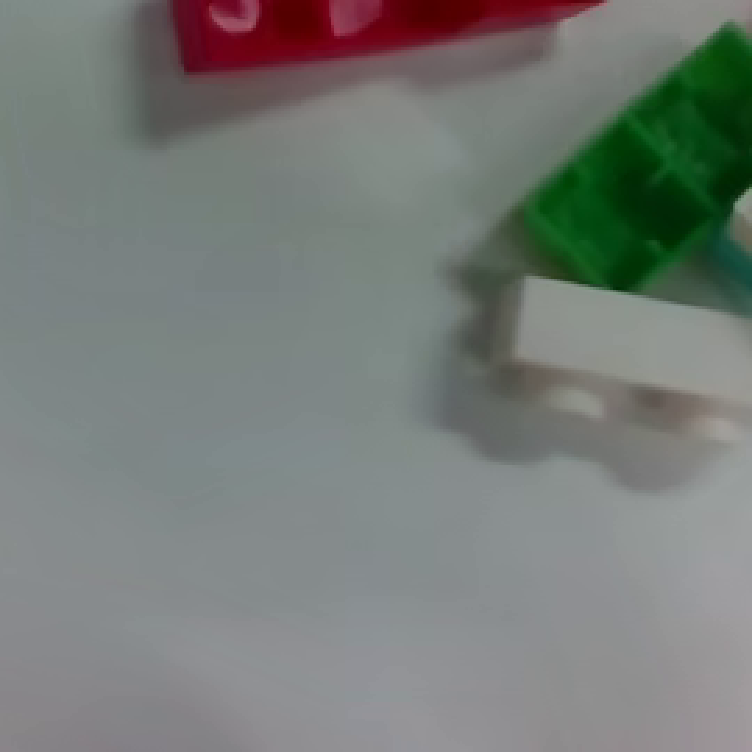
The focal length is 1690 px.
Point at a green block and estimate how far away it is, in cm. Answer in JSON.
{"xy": [664, 171], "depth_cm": 19.3}
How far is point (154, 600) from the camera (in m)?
0.195
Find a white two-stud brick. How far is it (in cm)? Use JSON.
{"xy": [591, 352], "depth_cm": 18.5}
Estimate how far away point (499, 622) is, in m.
0.194
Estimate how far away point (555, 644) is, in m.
0.193
